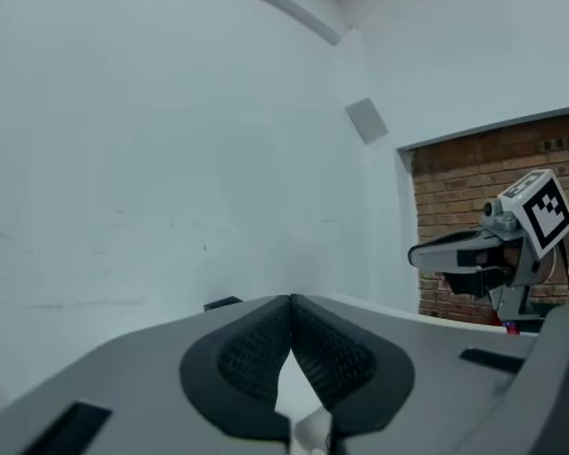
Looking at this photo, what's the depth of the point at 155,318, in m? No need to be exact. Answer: approximately 0.43 meters
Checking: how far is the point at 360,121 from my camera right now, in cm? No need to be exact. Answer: approximately 90 centimeters
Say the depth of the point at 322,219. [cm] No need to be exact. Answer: approximately 77 centimeters
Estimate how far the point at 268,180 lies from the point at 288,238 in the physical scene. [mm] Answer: approximately 212 millimeters
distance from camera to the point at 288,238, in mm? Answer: approximately 666 millimeters
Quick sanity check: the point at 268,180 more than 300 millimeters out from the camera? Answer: yes
